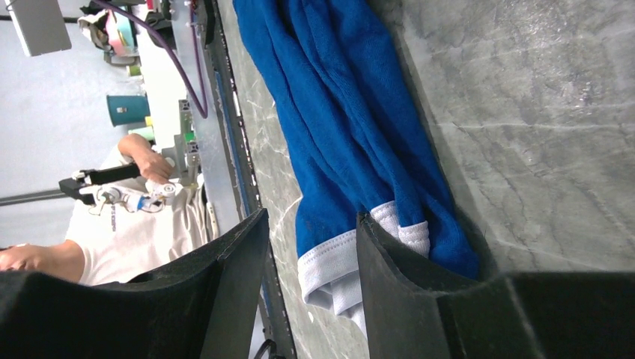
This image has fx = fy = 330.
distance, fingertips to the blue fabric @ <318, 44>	7.5 cm
